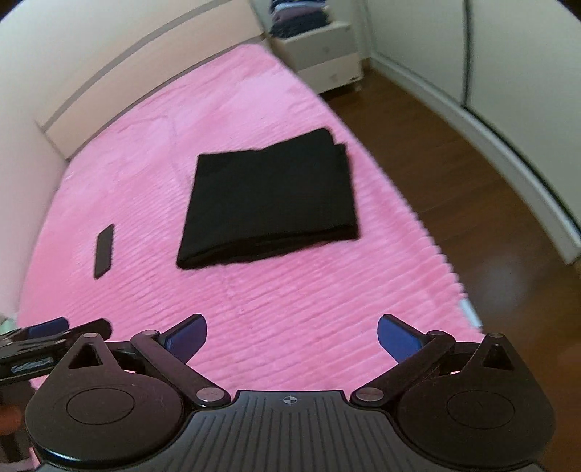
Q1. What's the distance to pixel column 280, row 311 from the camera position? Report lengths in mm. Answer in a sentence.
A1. Seen from the camera, pixel column 280, row 311 lies at a depth of 419 millimeters.

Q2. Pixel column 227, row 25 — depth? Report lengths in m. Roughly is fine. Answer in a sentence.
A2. The camera is separated from pixel column 227, row 25 by 1.07 meters.

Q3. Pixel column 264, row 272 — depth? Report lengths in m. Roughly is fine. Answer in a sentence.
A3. From the lens, pixel column 264, row 272 is about 0.46 meters away.

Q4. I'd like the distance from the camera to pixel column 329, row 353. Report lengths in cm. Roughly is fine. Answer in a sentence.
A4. Relative to the camera, pixel column 329, row 353 sits at a depth of 36 centimeters.

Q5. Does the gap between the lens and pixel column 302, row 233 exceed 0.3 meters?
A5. yes

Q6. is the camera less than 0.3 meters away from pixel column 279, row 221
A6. no

